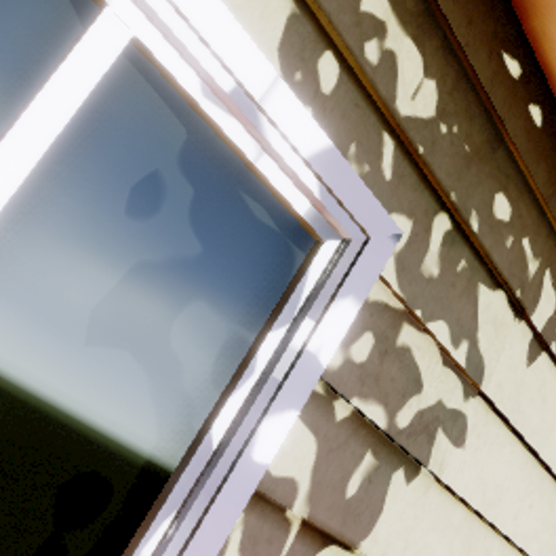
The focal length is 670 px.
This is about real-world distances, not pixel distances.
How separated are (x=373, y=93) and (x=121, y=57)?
1.58ft

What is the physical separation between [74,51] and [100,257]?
288 millimetres

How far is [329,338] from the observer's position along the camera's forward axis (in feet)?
4.32

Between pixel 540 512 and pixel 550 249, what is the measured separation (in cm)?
79

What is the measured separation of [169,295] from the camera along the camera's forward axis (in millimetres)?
1181

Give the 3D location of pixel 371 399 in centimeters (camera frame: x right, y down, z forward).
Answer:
(20, 26, 140)

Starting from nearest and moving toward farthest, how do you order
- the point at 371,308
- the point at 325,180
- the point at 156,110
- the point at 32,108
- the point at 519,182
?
1. the point at 32,108
2. the point at 156,110
3. the point at 325,180
4. the point at 371,308
5. the point at 519,182

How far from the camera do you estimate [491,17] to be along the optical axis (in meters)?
1.55

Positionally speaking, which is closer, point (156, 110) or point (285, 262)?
point (156, 110)

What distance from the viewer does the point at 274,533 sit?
128 centimetres

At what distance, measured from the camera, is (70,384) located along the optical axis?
1086 mm

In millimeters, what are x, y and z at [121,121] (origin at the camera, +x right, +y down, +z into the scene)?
(-231, -227, 1121)

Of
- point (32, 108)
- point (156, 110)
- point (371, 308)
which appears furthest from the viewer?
point (371, 308)

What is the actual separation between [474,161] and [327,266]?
48 centimetres

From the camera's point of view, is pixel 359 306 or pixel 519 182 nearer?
pixel 359 306

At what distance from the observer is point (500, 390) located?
1680 mm

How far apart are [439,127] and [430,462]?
29.6 inches

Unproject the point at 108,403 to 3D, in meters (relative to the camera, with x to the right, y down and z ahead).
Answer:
(-0.27, 0.21, 1.12)

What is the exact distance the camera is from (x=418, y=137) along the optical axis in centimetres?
142

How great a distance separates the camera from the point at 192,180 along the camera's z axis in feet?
3.92

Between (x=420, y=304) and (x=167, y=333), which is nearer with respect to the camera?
(x=167, y=333)

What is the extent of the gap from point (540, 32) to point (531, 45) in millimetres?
44

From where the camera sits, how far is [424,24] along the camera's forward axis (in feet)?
4.70
